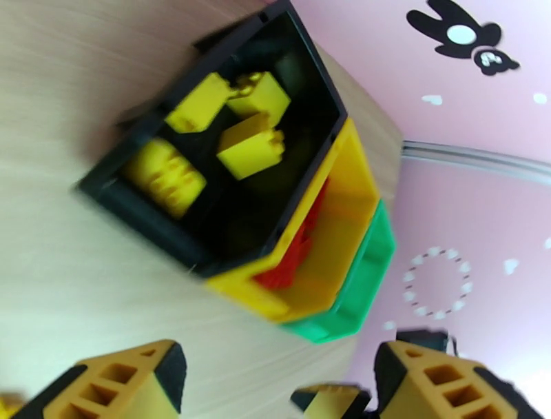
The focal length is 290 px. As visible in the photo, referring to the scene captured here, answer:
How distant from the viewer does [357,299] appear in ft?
1.253

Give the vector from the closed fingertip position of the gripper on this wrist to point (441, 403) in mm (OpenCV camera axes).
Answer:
(39, -1, -40)

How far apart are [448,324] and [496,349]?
0.151 meters

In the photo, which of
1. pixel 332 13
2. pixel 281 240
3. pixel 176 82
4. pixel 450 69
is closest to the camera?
pixel 176 82

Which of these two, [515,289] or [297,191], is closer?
[297,191]

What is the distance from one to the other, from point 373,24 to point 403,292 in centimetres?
58.0

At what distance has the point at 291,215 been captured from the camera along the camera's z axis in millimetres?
203

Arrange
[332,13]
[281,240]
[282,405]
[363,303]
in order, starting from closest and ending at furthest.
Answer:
[281,240] < [332,13] < [363,303] < [282,405]

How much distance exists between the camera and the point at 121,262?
19.2cm

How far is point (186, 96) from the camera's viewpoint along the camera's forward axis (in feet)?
0.415

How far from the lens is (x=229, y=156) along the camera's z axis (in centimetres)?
22.1

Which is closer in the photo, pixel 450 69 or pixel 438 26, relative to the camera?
pixel 438 26

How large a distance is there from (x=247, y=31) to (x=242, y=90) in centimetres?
7.5

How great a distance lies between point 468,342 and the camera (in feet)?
1.636

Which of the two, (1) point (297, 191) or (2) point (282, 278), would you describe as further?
(2) point (282, 278)

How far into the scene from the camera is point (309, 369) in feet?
1.485

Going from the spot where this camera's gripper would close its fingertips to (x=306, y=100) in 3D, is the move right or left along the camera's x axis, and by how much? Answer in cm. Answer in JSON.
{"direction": "right", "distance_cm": 2.2}

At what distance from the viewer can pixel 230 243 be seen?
0.207 meters

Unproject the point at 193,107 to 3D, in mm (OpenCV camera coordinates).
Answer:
(-56, -72, 179)

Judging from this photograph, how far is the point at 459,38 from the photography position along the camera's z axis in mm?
205

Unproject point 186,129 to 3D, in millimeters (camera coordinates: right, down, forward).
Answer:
(-67, -64, 200)

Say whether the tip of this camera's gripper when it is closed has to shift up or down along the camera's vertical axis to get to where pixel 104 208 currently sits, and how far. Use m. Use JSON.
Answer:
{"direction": "up", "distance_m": 0.052}

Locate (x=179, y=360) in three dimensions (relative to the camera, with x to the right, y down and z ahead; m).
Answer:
(-0.033, 0.049, 0.085)

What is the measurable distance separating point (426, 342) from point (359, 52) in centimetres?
32.7

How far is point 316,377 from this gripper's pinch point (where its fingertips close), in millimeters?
476

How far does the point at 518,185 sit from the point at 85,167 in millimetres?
721

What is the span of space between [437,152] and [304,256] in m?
0.464
